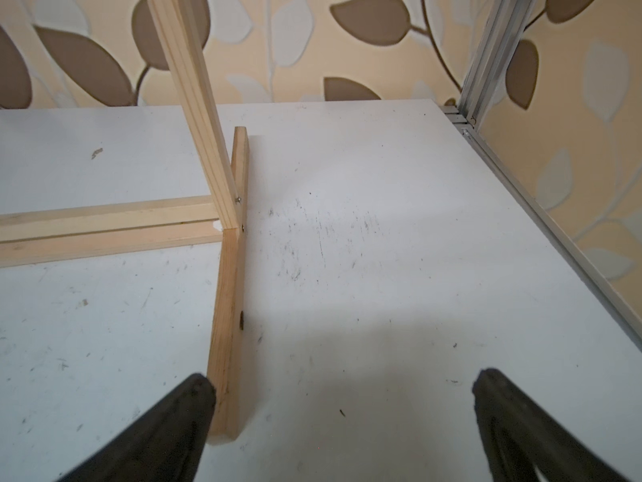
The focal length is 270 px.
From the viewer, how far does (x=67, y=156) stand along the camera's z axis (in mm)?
316

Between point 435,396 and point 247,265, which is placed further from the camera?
point 247,265

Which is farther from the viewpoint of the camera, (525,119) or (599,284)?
(525,119)

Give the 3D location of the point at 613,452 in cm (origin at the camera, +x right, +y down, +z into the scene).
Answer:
(16.2, 10.9, 14.0)

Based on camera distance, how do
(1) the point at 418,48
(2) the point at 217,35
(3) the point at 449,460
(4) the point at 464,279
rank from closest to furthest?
(3) the point at 449,460
(4) the point at 464,279
(2) the point at 217,35
(1) the point at 418,48

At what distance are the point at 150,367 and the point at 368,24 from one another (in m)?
0.40

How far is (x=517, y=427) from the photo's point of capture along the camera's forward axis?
0.07 metres

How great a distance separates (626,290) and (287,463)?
33.2 cm

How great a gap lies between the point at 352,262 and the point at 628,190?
270mm

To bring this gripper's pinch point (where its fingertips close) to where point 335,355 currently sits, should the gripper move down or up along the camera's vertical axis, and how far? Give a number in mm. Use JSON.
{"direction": "down", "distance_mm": 20}

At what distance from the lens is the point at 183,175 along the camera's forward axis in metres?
0.29

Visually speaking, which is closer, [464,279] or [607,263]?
[464,279]

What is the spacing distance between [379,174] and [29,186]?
13.78 inches

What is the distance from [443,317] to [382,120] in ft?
0.96

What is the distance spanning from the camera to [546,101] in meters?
0.31

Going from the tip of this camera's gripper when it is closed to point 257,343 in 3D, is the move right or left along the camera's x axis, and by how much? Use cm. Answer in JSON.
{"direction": "left", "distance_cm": 4.8}

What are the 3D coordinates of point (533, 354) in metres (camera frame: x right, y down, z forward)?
(0.144, 0.071, 0.173)

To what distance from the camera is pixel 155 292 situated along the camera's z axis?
0.20 metres

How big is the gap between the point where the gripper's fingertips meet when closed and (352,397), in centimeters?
7.5

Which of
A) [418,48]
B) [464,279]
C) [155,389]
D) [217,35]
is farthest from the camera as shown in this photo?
[418,48]

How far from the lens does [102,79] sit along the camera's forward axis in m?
0.35

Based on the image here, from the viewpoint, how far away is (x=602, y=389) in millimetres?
159

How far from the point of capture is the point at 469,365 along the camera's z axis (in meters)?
0.17

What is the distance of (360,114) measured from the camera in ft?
1.30

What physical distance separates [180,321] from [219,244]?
0.06 metres

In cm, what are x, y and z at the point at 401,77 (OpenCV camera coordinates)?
(11.7, -21.9, 37.6)

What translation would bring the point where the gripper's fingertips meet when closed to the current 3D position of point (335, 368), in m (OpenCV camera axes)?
(0.003, 0.025, 0.074)
